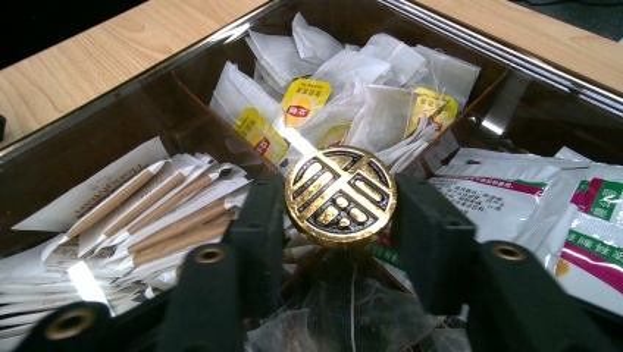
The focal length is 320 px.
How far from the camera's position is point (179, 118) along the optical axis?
0.18 metres

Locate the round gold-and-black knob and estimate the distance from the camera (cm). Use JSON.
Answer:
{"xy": [340, 194], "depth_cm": 8.8}

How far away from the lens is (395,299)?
0.10 m

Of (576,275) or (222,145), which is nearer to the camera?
(576,275)

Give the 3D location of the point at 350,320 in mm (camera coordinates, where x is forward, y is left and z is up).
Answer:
(102, -13, -46)

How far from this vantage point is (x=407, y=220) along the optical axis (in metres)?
0.08

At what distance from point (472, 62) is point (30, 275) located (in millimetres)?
231

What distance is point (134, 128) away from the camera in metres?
0.16

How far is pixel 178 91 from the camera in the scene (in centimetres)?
16.9

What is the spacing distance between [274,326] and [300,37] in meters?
0.16

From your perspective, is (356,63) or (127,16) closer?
(356,63)

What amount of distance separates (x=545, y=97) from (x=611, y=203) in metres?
0.06

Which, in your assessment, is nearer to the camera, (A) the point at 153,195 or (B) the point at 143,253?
(B) the point at 143,253

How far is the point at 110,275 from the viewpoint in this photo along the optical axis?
0.12 metres

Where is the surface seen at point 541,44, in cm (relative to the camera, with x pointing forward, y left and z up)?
(24.8, -18.0, 10.3)

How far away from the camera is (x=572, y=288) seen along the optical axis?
0.11 meters

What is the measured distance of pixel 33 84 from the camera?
0.26 meters

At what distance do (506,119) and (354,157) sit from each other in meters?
0.13
